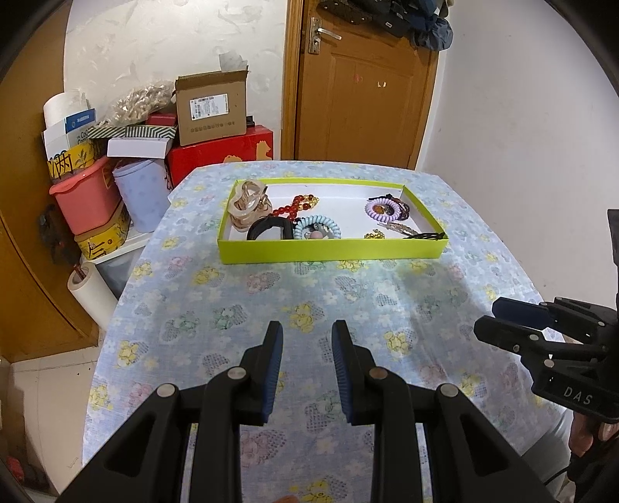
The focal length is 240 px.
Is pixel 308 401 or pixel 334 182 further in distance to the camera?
pixel 334 182

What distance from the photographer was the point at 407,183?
454mm

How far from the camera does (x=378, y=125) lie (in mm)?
1064

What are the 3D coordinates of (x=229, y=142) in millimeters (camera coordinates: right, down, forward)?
(-269, -437, 730)

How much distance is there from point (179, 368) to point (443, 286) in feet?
0.944

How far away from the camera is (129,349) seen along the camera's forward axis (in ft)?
0.548

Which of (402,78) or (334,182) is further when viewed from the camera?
(402,78)

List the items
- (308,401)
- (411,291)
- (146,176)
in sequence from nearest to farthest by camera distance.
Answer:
(308,401), (411,291), (146,176)

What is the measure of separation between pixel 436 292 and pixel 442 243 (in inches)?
2.60

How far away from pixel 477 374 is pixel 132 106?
36.58 inches

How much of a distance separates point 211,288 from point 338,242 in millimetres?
140

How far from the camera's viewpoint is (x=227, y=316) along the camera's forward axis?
0.208 metres

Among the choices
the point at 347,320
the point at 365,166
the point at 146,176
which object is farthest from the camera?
the point at 146,176

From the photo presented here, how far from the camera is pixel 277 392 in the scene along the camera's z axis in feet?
0.531

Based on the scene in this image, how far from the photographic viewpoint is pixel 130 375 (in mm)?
150

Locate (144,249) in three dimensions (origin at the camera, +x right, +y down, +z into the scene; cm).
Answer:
(-21.4, -2.1, 26.4)

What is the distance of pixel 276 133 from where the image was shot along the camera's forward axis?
0.938 m

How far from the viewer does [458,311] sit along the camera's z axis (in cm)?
22.4

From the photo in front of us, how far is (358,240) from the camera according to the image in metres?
0.248

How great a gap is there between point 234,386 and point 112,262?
917mm

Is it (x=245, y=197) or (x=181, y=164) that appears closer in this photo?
(x=245, y=197)

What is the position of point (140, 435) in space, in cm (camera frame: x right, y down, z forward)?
(-5.1, 5.2, 4.5)

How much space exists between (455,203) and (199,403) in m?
0.527
